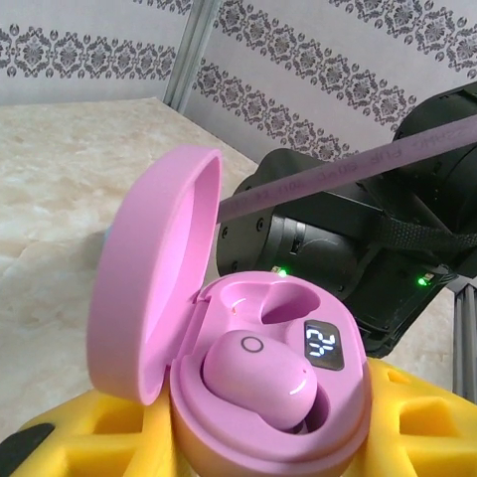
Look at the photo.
The seated earbud appears at a camera distance of 0.068 meters.
The overall length of the seated earbud works out to 0.021 meters.
Of the small display and the lid at [157, 248], the more remote from the camera is the small display.
The camera is separated from the pink charging case by 0.059 meters.
To grasp the seated earbud, the gripper must open about 0.014 meters.
